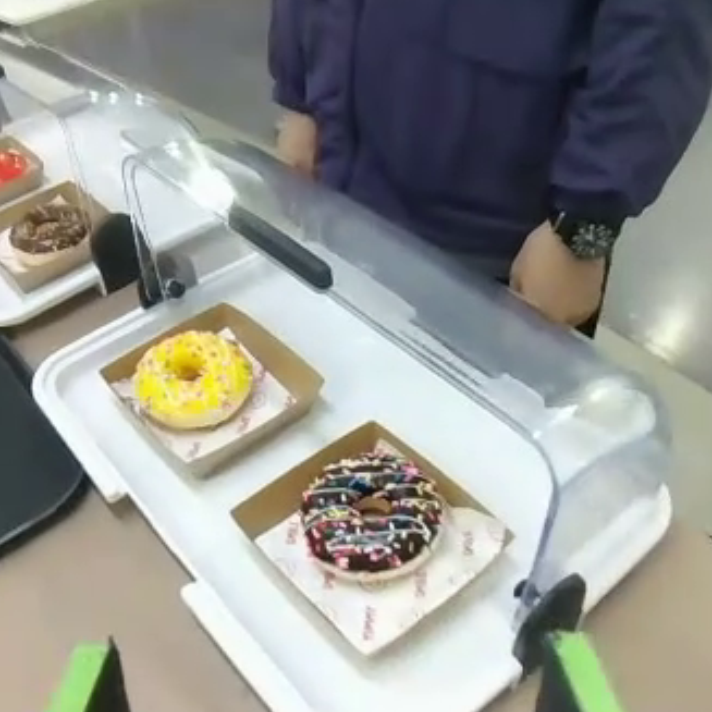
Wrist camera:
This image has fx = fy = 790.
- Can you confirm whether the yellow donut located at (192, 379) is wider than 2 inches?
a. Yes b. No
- a. Yes
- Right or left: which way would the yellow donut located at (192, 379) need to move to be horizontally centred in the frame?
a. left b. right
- b. right
